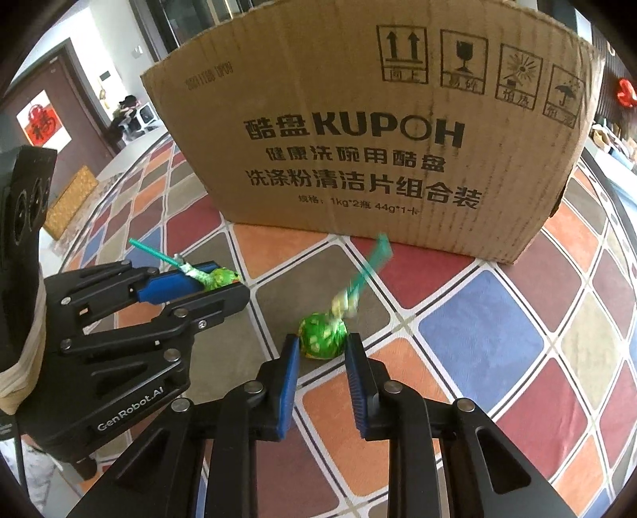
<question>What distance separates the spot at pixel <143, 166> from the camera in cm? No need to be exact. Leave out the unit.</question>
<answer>39</answer>
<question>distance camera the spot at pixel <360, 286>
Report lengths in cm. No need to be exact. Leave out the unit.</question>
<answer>14</answer>
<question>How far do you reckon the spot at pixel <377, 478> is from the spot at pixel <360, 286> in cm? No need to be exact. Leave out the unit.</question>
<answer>11</answer>
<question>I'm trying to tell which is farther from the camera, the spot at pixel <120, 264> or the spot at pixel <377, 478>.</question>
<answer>spot at pixel <120, 264></answer>
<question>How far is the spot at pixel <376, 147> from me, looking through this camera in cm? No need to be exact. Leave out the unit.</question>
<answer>10</answer>
